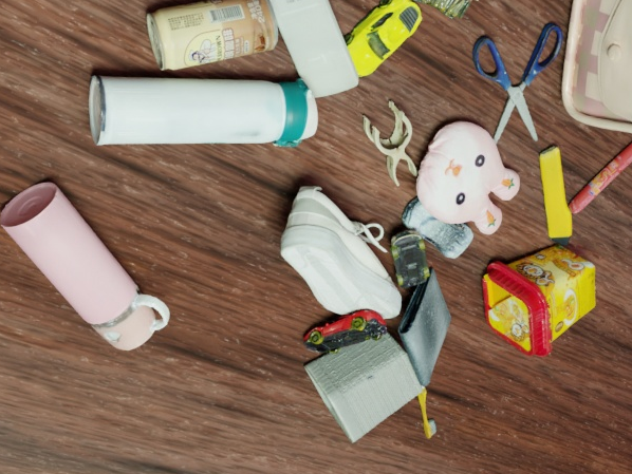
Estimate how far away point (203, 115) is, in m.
0.94
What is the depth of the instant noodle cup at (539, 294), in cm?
128.4
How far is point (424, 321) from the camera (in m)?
1.22
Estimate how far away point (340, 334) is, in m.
1.18
